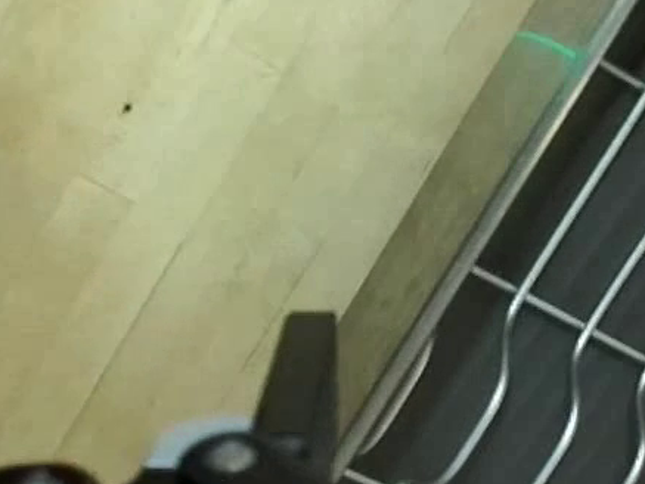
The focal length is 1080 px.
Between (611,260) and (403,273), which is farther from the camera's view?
(611,260)

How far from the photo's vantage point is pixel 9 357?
1.402ft

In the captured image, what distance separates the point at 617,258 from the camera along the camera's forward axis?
0.39 metres

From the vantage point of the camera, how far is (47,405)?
435 mm

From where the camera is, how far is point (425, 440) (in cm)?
40.2

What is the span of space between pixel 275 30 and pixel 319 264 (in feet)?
0.30

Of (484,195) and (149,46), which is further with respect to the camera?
(149,46)

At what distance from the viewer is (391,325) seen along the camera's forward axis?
0.33 metres

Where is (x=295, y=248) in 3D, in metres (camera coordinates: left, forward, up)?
(0.010, 0.422, -0.003)

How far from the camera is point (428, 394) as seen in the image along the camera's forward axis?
1.300ft

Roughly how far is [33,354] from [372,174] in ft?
0.48

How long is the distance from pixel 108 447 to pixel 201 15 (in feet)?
0.58

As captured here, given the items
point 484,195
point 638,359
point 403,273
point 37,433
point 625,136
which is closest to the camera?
point 484,195

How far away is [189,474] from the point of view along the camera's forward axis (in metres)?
0.11

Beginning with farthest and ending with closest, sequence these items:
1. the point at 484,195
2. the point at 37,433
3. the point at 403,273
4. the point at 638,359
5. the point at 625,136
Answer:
the point at 37,433
the point at 638,359
the point at 625,136
the point at 403,273
the point at 484,195

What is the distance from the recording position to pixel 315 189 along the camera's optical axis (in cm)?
41.5

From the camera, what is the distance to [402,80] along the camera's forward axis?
0.40 meters

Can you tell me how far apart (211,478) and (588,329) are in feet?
0.98

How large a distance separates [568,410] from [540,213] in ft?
0.26

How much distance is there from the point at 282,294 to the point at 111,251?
0.07 m

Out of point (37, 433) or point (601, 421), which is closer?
point (601, 421)

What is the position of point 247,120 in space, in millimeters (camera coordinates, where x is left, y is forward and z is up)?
(27, 405, 45)

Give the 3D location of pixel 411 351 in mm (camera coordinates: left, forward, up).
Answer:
(-26, 313, -32)
